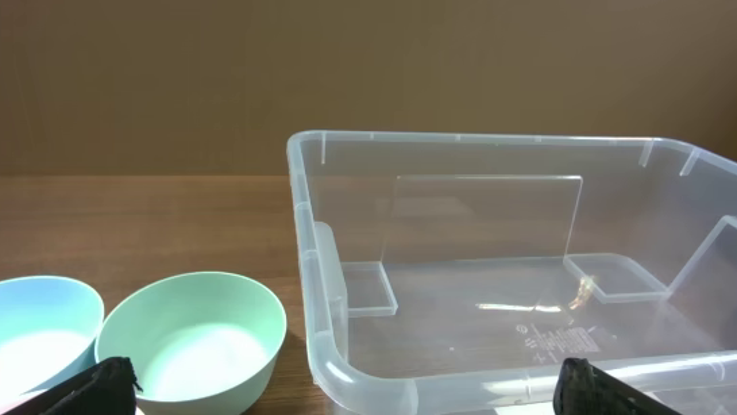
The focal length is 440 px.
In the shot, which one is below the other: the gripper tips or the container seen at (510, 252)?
the gripper tips
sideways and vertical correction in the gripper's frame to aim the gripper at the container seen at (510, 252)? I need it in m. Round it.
0.16 m to the right, 0.15 m down
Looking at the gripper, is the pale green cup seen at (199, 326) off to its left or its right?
left
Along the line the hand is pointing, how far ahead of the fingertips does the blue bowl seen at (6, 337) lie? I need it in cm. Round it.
about 18 cm
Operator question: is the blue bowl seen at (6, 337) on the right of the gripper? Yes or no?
no
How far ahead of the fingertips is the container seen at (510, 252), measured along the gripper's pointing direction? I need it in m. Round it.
about 0.31 m
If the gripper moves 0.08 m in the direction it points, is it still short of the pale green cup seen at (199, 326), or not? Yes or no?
yes
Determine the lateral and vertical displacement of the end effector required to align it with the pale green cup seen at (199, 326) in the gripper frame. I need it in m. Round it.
0.12 m to the left, 0.15 m down
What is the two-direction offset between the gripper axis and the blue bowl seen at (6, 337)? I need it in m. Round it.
0.25 m to the left, 0.14 m down
